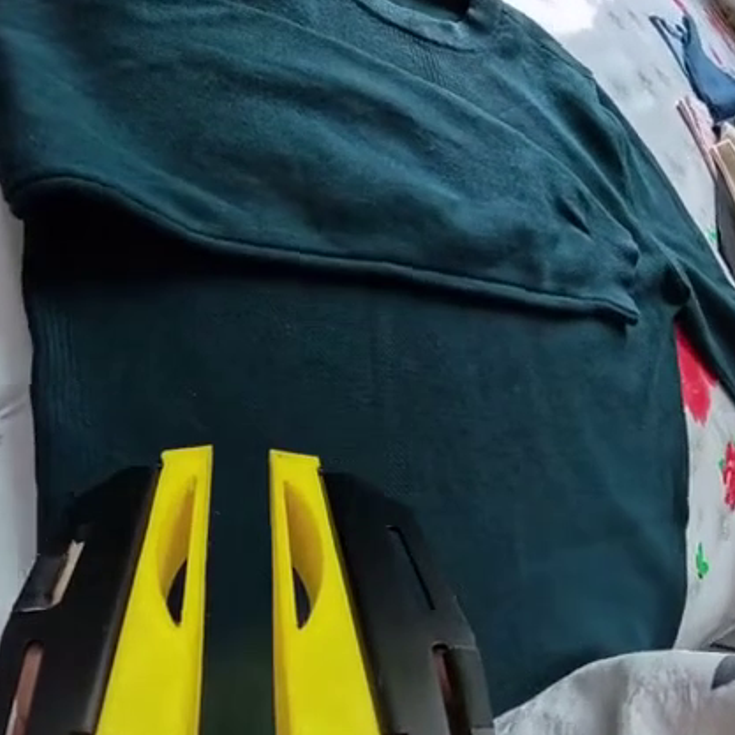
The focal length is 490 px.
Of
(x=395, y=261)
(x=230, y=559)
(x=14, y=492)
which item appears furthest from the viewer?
(x=395, y=261)

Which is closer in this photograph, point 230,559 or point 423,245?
point 230,559

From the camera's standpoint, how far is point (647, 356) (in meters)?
0.39

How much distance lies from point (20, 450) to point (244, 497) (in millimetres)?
98

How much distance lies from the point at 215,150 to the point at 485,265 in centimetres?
16.4

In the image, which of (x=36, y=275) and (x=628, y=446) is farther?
(x=628, y=446)

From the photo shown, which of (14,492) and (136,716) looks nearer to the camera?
(136,716)

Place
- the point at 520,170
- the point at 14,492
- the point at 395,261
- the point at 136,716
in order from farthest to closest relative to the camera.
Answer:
the point at 520,170 → the point at 395,261 → the point at 14,492 → the point at 136,716

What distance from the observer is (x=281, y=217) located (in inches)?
9.26

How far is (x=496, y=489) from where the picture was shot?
0.28 metres

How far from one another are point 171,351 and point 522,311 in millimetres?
219

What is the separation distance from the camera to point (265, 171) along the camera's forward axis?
9.27 inches

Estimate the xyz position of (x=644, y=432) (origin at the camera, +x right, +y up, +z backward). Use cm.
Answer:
(22.4, -4.3, -37.2)

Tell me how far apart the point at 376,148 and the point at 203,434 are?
0.618 feet

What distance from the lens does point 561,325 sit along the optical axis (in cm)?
33.7

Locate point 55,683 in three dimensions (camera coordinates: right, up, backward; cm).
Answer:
(-4.4, -4.5, -5.2)

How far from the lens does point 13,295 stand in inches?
6.83

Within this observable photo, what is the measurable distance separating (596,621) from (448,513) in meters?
0.16

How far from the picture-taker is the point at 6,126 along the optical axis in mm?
159

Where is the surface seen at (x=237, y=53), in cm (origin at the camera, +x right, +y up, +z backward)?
(-6.2, 17.7, -24.4)

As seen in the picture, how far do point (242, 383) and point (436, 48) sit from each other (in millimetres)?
302

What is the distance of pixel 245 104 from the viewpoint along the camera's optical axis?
0.24 meters

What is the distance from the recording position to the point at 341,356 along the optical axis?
9.61 inches
